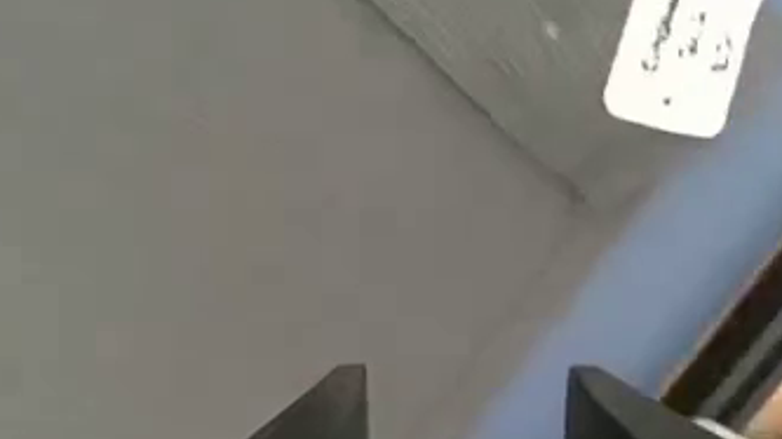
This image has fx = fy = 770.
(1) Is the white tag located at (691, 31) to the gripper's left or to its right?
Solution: I'm going with right.
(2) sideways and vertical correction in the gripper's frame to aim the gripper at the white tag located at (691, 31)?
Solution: Move 0.079 meters to the right and 0.039 meters up.
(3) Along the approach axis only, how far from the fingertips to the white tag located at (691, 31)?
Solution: Approximately 0.144 meters.
